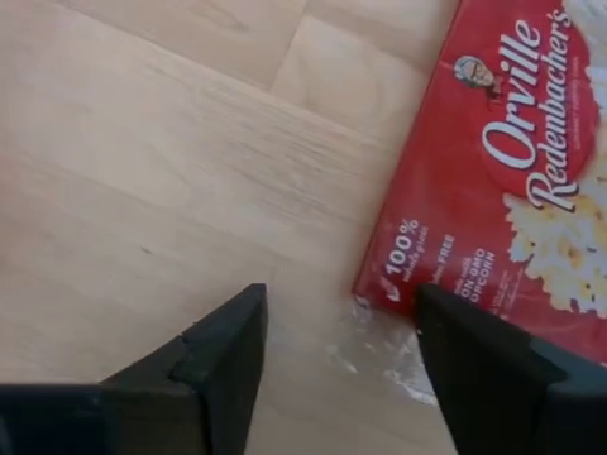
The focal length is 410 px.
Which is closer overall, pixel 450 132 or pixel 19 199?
pixel 19 199

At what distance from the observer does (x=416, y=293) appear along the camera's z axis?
0.341 feet

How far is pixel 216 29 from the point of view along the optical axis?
11.1 centimetres

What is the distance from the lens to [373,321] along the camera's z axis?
10.5cm

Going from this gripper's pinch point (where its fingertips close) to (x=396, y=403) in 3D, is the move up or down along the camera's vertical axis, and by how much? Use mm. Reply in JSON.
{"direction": "down", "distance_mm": 25}

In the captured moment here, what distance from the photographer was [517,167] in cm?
11.4

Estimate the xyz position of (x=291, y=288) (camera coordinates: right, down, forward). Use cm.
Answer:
(-0.3, 1.5, 10.2)

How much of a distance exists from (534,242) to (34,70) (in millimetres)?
135

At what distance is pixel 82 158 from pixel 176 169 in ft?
0.071

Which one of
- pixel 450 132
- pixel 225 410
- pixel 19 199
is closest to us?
pixel 225 410

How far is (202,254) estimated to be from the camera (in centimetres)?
10.1

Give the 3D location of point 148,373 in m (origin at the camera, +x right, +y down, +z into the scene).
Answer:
(-0.023, 0.022, 0.060)

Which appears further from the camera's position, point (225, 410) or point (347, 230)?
point (347, 230)

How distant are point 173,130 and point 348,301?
0.063 meters

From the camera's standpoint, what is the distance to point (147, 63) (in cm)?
10.7

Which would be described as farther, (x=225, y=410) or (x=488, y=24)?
(x=488, y=24)

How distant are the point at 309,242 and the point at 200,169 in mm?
34

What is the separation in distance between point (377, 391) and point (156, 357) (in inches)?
2.32

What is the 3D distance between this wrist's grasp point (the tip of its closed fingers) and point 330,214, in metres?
0.023

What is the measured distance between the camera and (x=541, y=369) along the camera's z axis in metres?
0.062

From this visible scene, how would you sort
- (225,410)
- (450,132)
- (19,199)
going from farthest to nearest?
(450,132) > (19,199) > (225,410)

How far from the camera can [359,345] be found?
0.103 m

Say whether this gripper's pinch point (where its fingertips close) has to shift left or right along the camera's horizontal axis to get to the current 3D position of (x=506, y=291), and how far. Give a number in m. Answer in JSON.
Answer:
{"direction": "right", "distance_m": 0.043}

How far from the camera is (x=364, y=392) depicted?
3.97 inches

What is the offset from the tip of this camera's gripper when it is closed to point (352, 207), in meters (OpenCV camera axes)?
(0.003, -0.024, 0.002)

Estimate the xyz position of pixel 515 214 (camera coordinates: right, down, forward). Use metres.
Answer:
(0.057, -0.004, 0.111)

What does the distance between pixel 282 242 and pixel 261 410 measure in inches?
1.60
